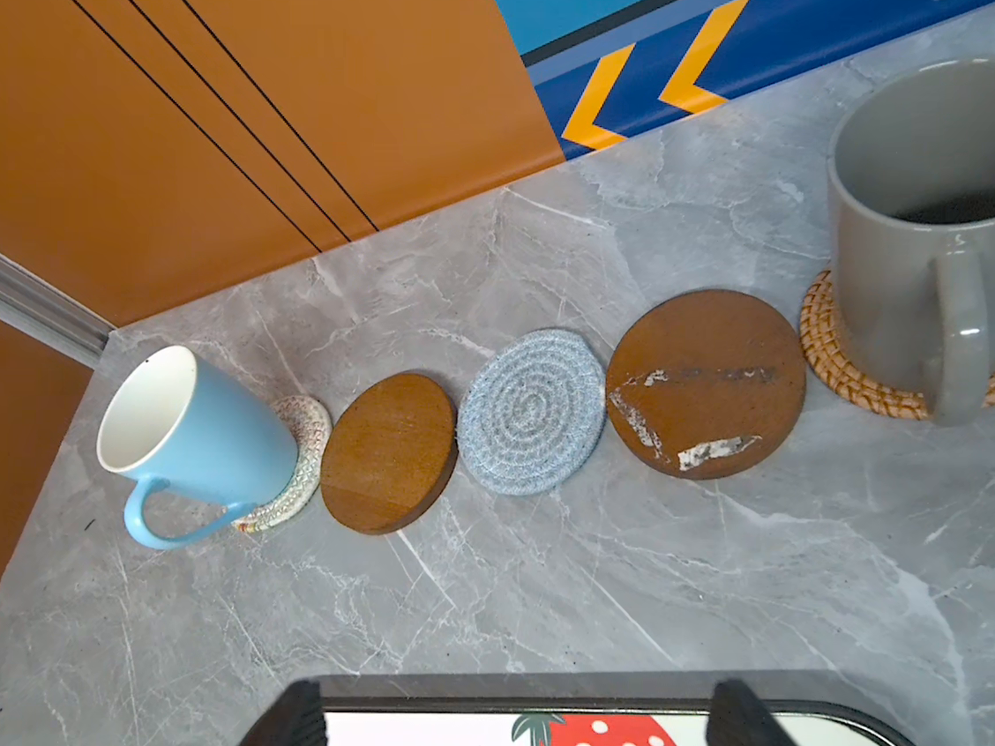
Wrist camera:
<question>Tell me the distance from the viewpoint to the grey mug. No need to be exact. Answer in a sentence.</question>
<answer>The grey mug is at a depth of 245 millimetres.</answer>
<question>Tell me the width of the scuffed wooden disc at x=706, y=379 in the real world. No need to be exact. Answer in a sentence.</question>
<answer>Width-wise, the scuffed wooden disc at x=706, y=379 comes in at 107 millimetres.</answer>
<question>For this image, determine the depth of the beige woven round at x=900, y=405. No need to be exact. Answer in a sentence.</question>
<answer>In this image, the depth of the beige woven round at x=900, y=405 is roughly 288 millimetres.</answer>
